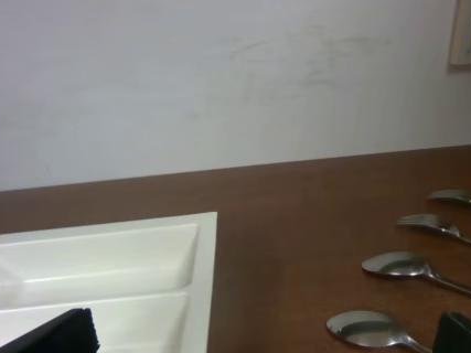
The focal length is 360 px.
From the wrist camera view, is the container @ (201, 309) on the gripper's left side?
Yes.
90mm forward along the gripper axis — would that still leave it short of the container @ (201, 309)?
Yes.
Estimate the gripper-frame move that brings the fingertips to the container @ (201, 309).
Left by 46mm, down by 117mm, forward by 137mm.
